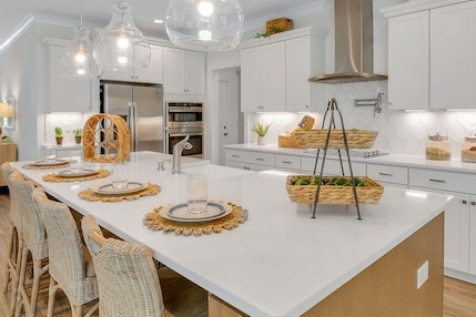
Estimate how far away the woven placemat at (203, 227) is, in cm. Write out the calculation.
Edges: (143, 223), (247, 217)
Real span ~ 37.9 cm
Span in pixels = sqrt((247 - 143)**2 + (223 - 217)**2) = 104 px
Focal length ~ 350 px
Depth = focal length * real span / span in pixels = 350 * 37.9 / 104 = 127.5 cm
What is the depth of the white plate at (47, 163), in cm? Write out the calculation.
Edges: (29, 164), (69, 162)
Real span ~ 33.5 cm
Span in pixels = sqrt((69 - 29)**2 + (164 - 162)**2) = 40 px
Depth = focal length * real span / span in pixels = 350 * 33.5 / 40 = 293.1 cm
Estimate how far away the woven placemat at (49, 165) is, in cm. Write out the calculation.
Edges: (22, 166), (70, 162)
Real span ~ 37.8 cm
Span in pixels = sqrt((70 - 22)**2 + (166 - 162)**2) = 48 px
Depth = focal length * real span / span in pixels = 350 * 37.8 / 48 = 275.6 cm
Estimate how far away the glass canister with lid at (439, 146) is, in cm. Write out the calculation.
Edges: (437, 133), (437, 160)
Real span ~ 24.9 cm
Span in pixels = 160 - 133 = 27 px
Depth = focal length * real span / span in pixels = 350 * 24.9 / 27 = 322.8 cm
